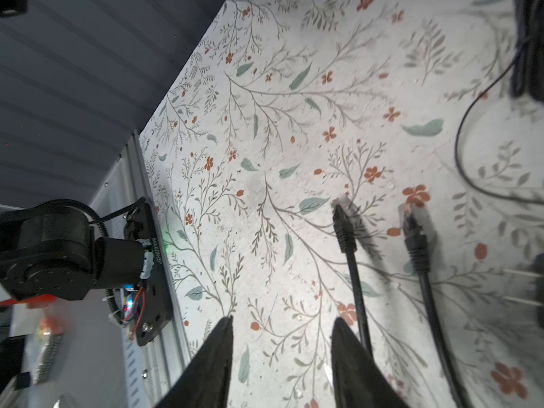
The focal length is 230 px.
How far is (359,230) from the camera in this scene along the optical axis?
181 millimetres

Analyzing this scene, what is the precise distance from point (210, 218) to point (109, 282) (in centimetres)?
14.9

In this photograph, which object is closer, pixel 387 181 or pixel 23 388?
pixel 387 181

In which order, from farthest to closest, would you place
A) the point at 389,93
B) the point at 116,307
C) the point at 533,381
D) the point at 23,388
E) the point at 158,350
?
the point at 23,388 → the point at 116,307 → the point at 158,350 → the point at 389,93 → the point at 533,381

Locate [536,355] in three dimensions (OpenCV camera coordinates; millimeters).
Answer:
(136, 73, 113)

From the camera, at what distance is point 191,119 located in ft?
1.255

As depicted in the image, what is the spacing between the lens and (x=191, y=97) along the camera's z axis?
15.75 inches

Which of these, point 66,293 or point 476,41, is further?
point 66,293

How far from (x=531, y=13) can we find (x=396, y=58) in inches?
3.18

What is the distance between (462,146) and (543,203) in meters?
0.052

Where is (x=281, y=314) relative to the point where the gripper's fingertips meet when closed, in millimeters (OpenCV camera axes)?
(5, 43, 111)

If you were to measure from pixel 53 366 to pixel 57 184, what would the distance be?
348 millimetres

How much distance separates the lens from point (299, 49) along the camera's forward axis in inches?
10.56

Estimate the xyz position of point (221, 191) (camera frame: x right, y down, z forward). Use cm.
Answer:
(-6.4, -1.5, 29.5)

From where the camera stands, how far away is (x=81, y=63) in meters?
0.414

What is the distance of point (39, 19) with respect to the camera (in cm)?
36.0

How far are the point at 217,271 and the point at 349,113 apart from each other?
0.211 metres

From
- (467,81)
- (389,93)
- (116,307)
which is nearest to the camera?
(467,81)

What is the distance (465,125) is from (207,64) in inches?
15.18

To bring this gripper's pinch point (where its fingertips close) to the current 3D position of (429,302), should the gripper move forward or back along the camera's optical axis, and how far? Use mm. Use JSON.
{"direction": "forward", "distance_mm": 41}

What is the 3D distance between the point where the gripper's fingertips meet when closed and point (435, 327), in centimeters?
10.4

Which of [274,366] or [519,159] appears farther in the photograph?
[274,366]

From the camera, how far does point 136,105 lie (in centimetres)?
49.8

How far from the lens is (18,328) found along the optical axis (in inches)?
22.13

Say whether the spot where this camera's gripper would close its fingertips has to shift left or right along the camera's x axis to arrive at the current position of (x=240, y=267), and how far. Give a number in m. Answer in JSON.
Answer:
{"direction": "left", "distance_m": 0.037}

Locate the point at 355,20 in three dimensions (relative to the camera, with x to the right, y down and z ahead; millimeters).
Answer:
(86, -177, 228)

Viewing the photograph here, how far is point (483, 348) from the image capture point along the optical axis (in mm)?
125
